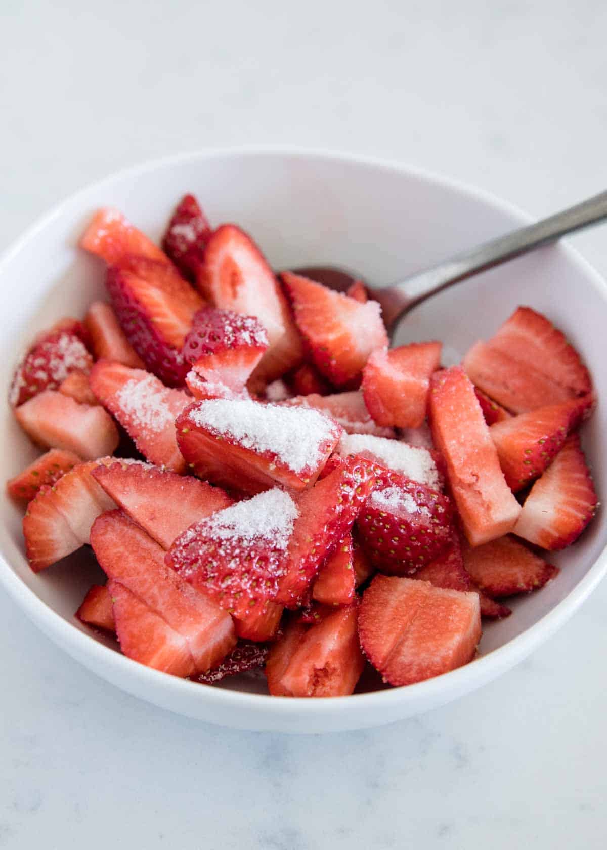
the halved strawberry near 471,458 span: 1.6 inches
